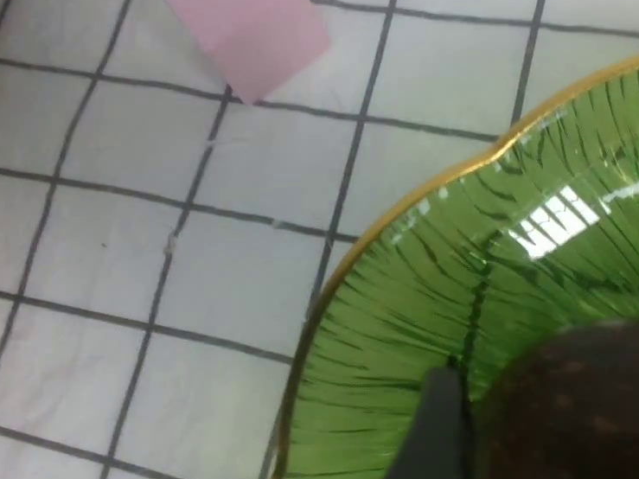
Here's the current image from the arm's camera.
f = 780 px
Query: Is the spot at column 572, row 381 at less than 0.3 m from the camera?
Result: yep
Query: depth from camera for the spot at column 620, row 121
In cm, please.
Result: ~20 cm
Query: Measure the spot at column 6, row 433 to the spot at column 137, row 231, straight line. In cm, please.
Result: ~7 cm
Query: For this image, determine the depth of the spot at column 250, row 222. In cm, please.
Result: ~25 cm
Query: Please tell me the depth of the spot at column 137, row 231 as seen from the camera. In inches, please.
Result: ~10 in
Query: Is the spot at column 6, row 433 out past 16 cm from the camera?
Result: yep
